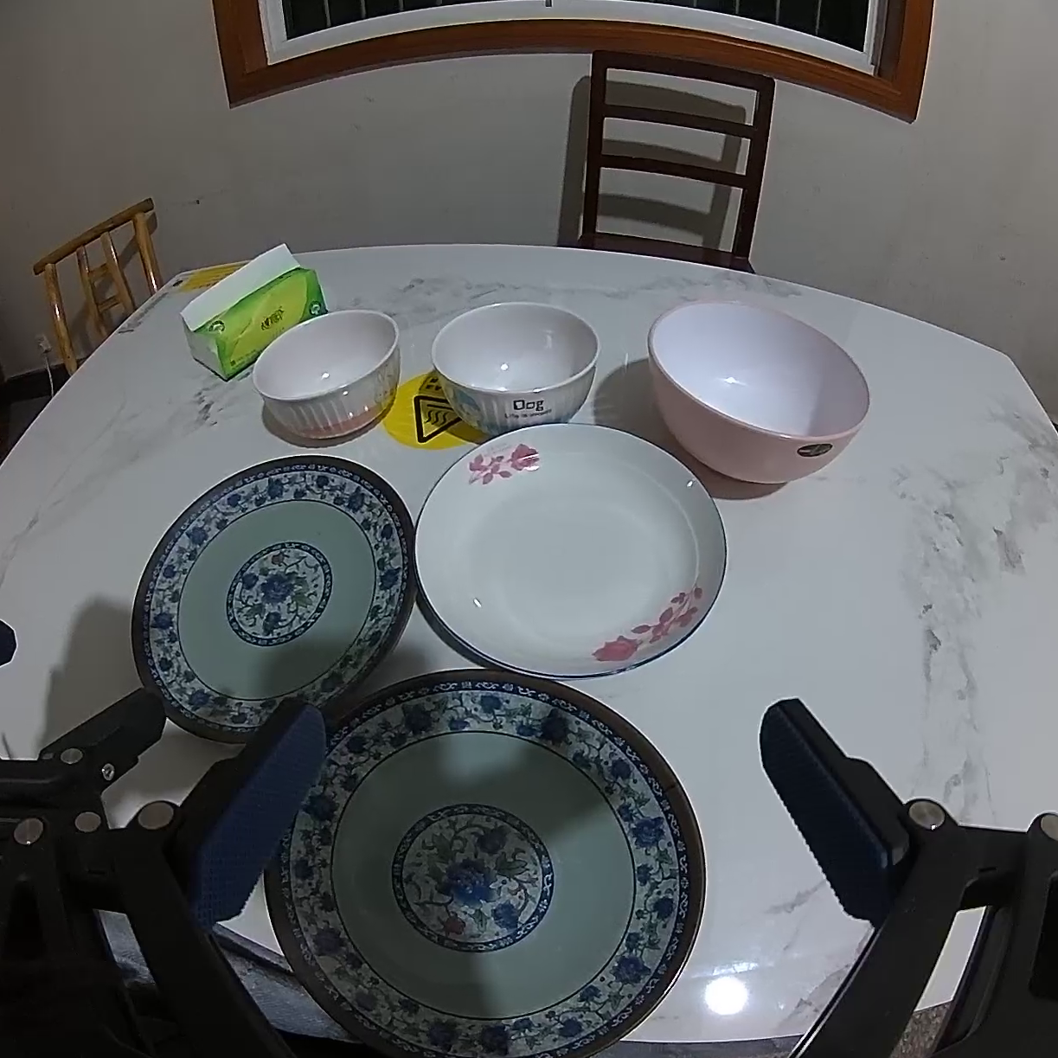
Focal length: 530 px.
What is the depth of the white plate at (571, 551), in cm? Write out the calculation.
Physical size ≈ 16.9 cm
Edge pixels: (415, 555), (724, 545)
Size in the image = √((724 - 415)² + (555 - 545)²) = 309 px
Distance from the camera = focal length · physical size / size in the image = 530 · 16.9 / 309 = 29.0 cm
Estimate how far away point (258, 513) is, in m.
0.33
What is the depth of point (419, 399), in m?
0.40
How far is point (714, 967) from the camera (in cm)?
17.7
